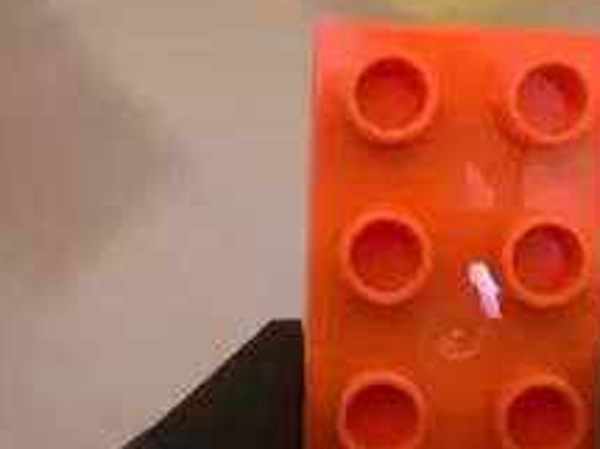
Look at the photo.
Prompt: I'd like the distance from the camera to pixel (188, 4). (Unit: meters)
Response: 0.222 meters

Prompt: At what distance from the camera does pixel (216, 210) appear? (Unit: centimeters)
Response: 20.9 centimeters

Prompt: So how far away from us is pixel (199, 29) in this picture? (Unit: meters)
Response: 0.219 meters

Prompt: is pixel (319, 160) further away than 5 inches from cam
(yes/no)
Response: no

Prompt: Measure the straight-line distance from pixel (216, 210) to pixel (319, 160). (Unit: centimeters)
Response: 12.0 centimeters

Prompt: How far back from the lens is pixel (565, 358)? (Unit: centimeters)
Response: 8.9 centimeters

